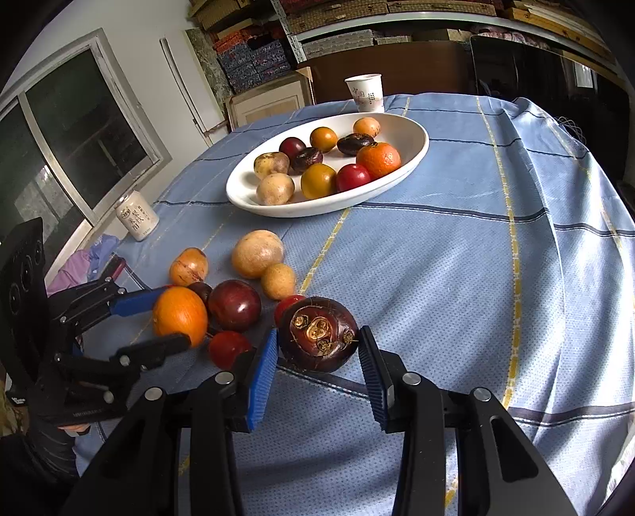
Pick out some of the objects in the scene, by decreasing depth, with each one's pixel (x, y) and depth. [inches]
- white paper cup: [366, 90]; 14.4 in
- white can: [132, 209]; 13.2 in
- tan potato: [266, 164]; 10.8 in
- white oval plate: [409, 137]; 10.3 in
- tan potato: [275, 189]; 9.4 in
- red tomato: [350, 176]; 8.0 in
- tan potato: [257, 250]; 7.7 in
- tan potato: [278, 281]; 6.9 in
- red tomato: [224, 347]; 5.8 in

